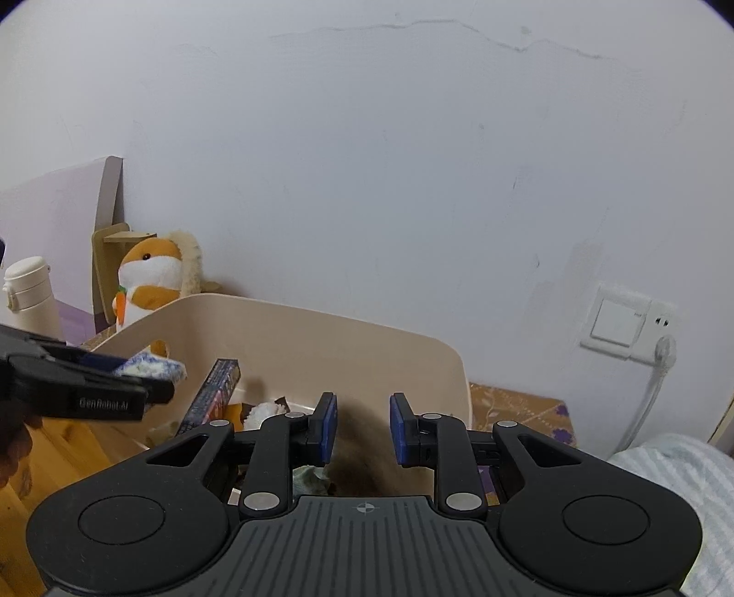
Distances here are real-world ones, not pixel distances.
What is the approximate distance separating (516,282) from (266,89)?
1.349 feet

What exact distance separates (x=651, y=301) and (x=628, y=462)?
20.9cm

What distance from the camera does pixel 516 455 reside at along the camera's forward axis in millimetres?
72

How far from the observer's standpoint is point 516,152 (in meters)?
0.33

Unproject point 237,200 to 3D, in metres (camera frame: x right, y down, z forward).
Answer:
(-0.182, -0.175, 0.444)

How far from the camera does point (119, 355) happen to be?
255 mm

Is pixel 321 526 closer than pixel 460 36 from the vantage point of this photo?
Yes

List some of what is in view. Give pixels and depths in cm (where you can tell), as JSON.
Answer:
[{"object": "plugged cable", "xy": [666, 353]}, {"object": "pack", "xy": [158, 367], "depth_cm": 23.3}]

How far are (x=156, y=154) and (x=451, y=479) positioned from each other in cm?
61.9

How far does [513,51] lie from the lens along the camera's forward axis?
0.27m

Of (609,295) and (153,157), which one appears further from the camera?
(153,157)

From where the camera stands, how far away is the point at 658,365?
36.0cm

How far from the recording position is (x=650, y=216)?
300 mm

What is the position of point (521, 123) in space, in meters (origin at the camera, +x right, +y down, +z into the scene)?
(0.177, -0.225, 0.311)

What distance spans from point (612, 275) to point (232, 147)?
0.54m

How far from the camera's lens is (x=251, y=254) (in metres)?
0.47

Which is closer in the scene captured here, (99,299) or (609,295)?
(609,295)

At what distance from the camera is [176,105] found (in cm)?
40.4
